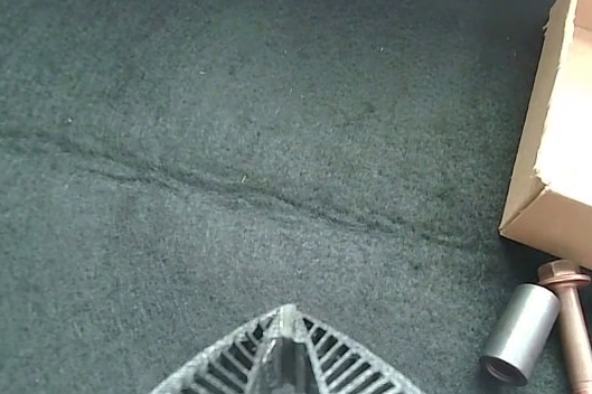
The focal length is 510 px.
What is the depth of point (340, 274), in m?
0.20
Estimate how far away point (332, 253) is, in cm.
20.4
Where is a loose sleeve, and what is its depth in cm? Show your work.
Pixel: (524, 331)
Edge pixels: (498, 380), (542, 285)
Apparent size = sqrt((542 - 498)^2 + (380 - 285)^2) = 105 px
Physical size: about 3.8 cm
Distance = focal length * physical size / apparent size = 510 * 3.8 / 105 = 18.5 cm
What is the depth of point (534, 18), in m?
0.29
